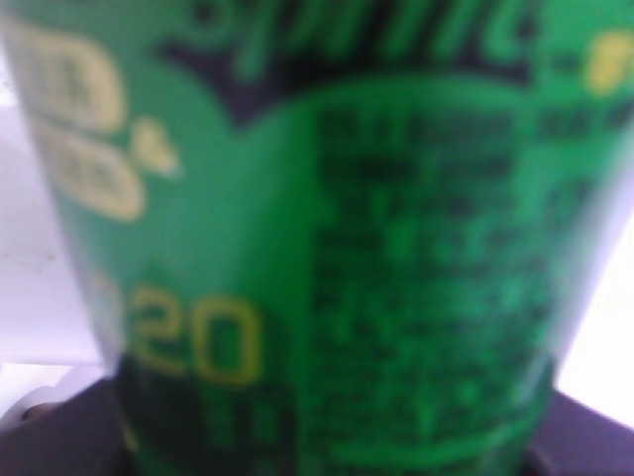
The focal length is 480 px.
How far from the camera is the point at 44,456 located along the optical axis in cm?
6.1

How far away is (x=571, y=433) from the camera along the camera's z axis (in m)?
0.067

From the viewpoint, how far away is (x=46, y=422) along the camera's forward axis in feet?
0.220
